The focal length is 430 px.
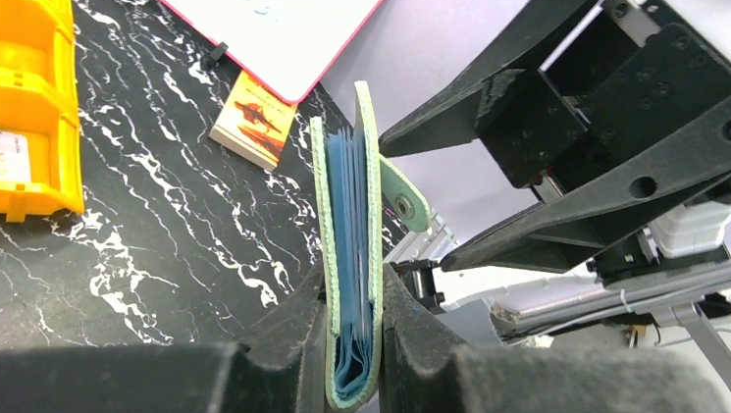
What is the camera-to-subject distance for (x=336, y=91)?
848 mm

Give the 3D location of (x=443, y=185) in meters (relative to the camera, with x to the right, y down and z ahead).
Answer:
(0.155, -0.040, 0.843)

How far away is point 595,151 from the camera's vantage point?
206 millimetres

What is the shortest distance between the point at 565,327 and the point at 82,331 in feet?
2.62

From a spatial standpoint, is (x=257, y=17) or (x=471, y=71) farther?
(x=257, y=17)

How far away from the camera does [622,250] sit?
48.4 centimetres

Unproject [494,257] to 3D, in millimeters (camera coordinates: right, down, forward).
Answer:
(55, 22, 182)

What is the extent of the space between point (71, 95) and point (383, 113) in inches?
20.24

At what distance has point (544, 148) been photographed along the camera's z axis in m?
0.21

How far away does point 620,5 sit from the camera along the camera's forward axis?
0.19 m

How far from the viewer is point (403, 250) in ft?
2.54

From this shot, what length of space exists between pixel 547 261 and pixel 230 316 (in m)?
0.43

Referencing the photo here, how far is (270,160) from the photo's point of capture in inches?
25.53

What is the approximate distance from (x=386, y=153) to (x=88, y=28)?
576 millimetres

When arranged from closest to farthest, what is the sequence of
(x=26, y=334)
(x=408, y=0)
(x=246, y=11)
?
(x=26, y=334) → (x=246, y=11) → (x=408, y=0)

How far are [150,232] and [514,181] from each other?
44.2 cm

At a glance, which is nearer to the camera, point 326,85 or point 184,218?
point 184,218

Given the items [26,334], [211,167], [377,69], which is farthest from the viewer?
[377,69]

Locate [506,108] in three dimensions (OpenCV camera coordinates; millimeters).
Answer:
(73, -50, 219)

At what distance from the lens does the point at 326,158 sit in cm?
11.0

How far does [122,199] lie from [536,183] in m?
0.47

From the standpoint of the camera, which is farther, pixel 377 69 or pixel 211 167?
pixel 377 69

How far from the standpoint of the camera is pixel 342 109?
85.1 cm
